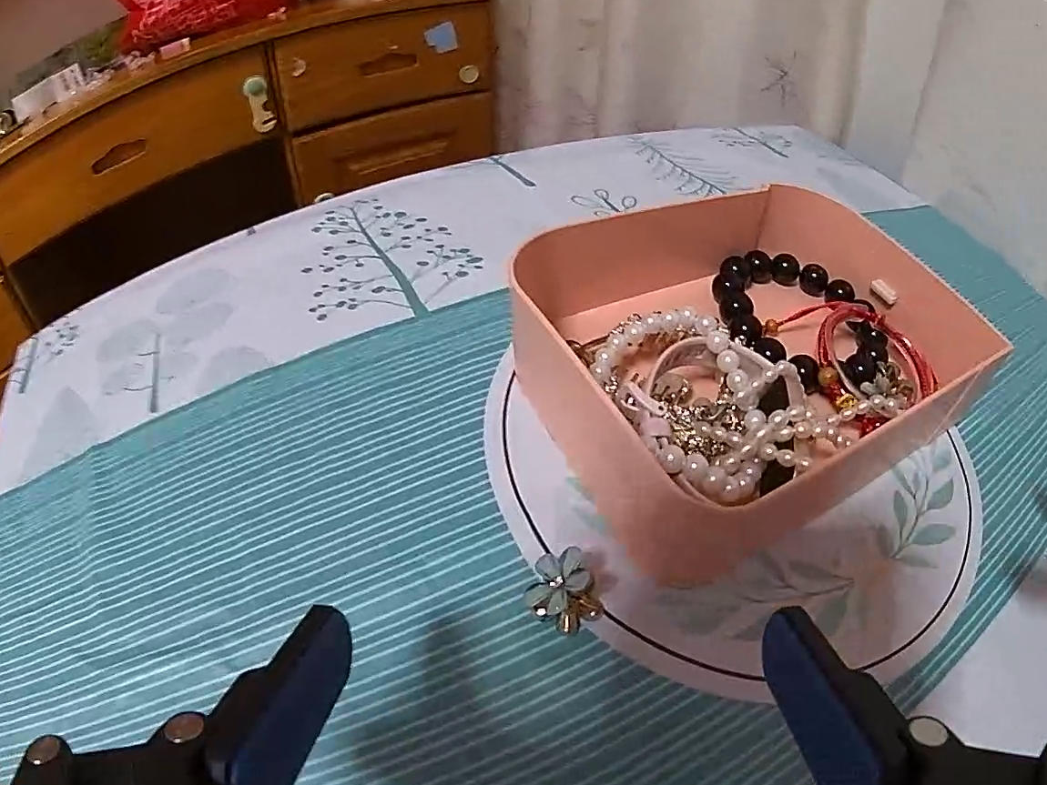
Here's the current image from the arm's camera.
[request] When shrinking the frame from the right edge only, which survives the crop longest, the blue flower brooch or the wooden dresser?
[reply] the wooden dresser
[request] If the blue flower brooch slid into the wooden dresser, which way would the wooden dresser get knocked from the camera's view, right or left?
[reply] left
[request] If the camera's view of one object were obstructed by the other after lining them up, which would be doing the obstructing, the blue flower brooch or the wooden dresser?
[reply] the blue flower brooch
